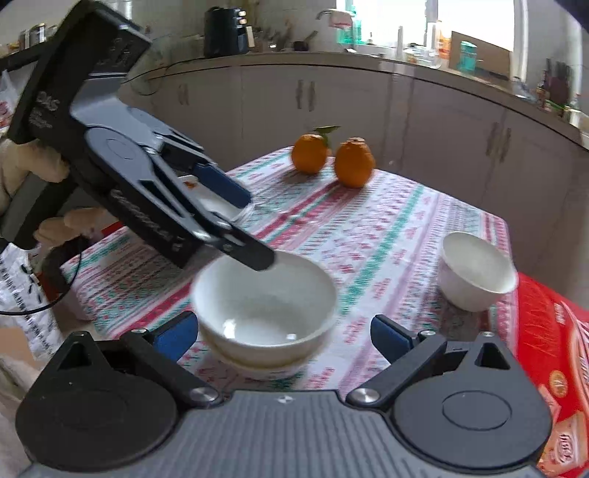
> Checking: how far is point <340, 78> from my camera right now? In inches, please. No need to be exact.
37
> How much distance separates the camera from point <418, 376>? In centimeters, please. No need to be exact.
7
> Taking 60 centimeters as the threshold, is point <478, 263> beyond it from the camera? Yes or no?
no
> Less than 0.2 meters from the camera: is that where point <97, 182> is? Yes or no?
yes
